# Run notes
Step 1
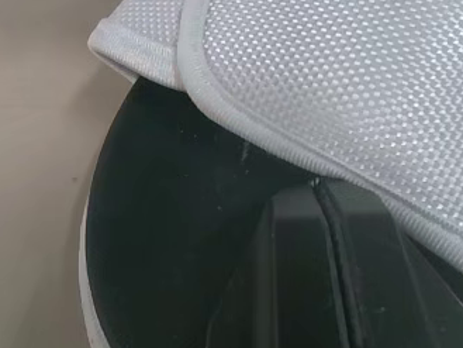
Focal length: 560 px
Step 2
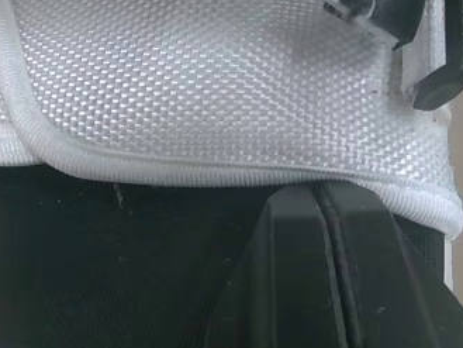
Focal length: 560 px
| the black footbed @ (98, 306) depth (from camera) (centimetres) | 9.7 |
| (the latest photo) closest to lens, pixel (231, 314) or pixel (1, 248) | pixel (231, 314) |
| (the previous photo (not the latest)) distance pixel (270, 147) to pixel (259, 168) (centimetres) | 0.5 |
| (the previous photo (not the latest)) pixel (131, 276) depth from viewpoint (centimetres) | 9.8 |
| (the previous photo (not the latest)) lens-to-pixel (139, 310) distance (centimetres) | 9.4 |
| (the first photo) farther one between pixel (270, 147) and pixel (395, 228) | pixel (270, 147) |
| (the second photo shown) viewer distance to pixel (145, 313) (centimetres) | 9.4 |
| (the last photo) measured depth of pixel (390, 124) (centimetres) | 9.5 |
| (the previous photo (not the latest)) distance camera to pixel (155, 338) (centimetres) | 9.1 |
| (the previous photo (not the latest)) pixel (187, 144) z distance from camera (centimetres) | 10.6 |
